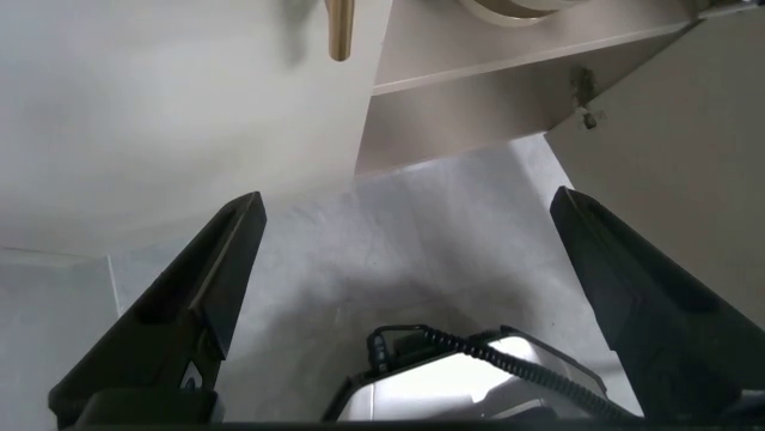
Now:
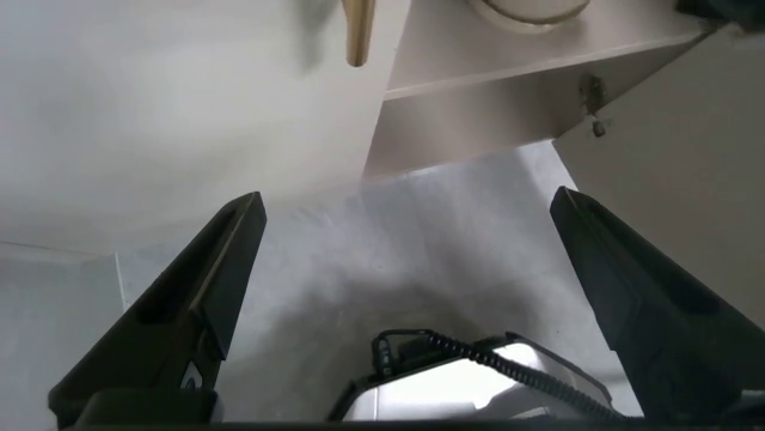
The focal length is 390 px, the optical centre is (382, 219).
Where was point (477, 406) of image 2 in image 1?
[474, 399]
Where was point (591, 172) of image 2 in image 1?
[583, 165]
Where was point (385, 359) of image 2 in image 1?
[380, 355]
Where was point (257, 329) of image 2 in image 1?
[253, 329]
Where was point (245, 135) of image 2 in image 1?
[233, 134]
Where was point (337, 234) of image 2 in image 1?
[332, 231]
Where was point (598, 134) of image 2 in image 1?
[589, 126]
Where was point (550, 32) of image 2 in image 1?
[537, 25]
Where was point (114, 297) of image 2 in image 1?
[106, 301]
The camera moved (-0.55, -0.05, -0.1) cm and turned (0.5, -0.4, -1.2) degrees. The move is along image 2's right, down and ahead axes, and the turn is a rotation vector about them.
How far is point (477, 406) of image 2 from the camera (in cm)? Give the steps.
Match in image 1: (474, 399)
Lens distortion: small
Corrected for the turn = (474, 399) rotated by (-0.5, 0.4, 1.2) degrees = (473, 405)
Parallax in x = 473 - 477 = -4 px, too small to triangulate
Depth ≈ 48.1 cm
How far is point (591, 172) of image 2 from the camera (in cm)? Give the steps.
Match in image 1: (583, 165)
Lens distortion: small
Corrected for the turn = (583, 165) rotated by (-0.5, 0.4, 1.2) degrees = (587, 173)
Parallax in x = 587 - 591 = -4 px, too small to triangulate
Depth ≈ 63.9 cm
